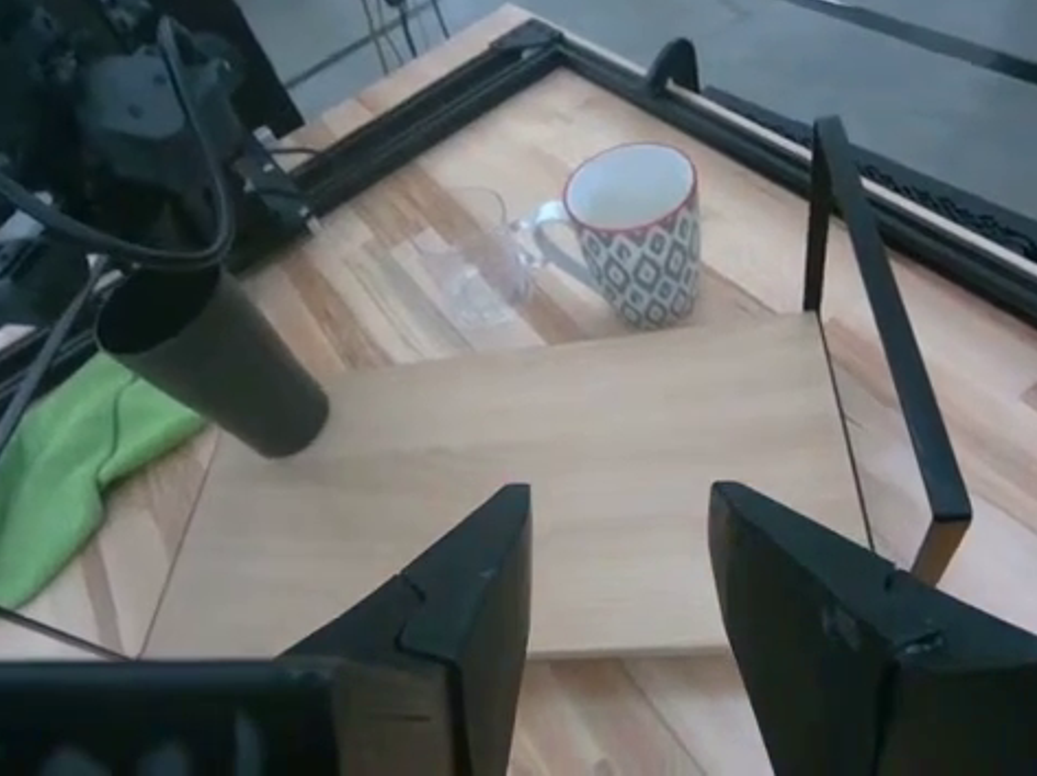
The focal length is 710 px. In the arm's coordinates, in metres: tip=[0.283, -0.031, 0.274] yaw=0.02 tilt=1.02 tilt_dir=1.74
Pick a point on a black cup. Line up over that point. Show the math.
Black cup: at (213, 349)
Spot straight below the gripper: below the image
Gap right in the image ≈ -0.229 m
Gap up in the image ≈ 0.190 m
Image right, in the arm's axes = (cos(yaw), sin(yaw)) = (cos(0.02), sin(0.02)) = (1.000, 0.020)
Image up, in the arm's axes = (-sin(yaw), cos(yaw)) = (-0.020, 1.000)
Move = gap right · image right + gap up · image up = -0.229 · (1.000, 0.020) + 0.190 · (-0.020, 1.000) = (-0.233, 0.185) m
New position = tip + move = (0.283, -0.031) + (-0.233, 0.185) = (0.050, 0.154) m
Length of the move = √((-0.233)² + 0.185²) = 0.298 m
Lined up to begin with (within 0.02 m)? 0.298 ≥ 0.02, so no
